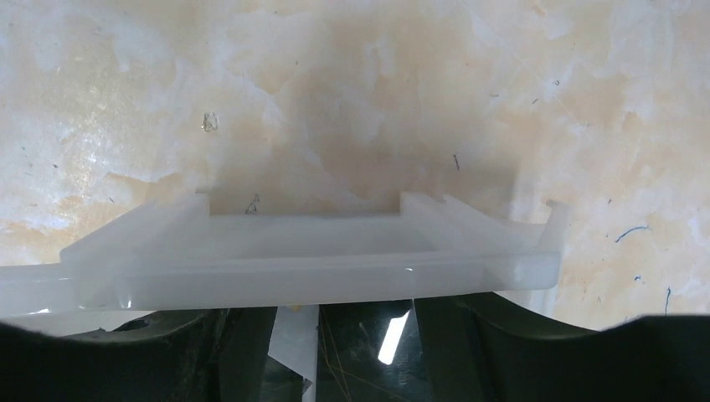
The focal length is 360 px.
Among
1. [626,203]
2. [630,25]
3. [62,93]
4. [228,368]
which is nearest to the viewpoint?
[228,368]

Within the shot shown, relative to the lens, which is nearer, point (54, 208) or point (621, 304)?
point (54, 208)

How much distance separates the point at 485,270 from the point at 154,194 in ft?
0.405

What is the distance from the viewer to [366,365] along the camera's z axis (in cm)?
16.7

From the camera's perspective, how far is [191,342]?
0.070 metres

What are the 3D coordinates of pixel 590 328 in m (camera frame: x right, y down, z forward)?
(0.128, 0.068, 0.195)

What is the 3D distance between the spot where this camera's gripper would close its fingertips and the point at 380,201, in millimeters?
27

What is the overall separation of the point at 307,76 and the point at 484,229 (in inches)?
3.83

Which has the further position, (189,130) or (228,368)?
(189,130)

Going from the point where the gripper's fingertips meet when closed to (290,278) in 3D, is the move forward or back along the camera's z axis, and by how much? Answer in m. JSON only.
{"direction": "back", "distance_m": 0.065}

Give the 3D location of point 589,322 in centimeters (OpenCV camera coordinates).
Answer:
(12.5, 6.3, 19.1)

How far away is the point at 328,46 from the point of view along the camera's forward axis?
136mm

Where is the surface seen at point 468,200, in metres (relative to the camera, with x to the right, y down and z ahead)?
(0.050, -0.001, 0.161)

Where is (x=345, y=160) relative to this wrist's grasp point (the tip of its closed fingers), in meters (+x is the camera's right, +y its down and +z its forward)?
(0.000, -0.038, -0.001)

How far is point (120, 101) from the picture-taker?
0.130 m

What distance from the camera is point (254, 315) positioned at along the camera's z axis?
113mm

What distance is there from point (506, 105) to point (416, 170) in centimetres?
4.7

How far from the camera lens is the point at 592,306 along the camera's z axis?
18.9cm

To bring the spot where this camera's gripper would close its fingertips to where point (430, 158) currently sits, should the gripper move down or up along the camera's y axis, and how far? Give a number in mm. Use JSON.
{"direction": "up", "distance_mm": 39}

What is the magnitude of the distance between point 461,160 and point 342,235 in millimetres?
60

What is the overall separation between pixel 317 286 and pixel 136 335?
0.037 meters

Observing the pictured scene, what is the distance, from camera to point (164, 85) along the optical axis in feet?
0.430

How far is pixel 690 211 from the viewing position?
18.2 centimetres

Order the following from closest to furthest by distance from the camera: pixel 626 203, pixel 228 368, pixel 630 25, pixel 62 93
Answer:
pixel 228 368, pixel 62 93, pixel 630 25, pixel 626 203

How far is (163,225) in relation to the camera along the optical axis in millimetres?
133

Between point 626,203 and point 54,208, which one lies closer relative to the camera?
point 54,208

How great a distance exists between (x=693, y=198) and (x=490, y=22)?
0.464ft
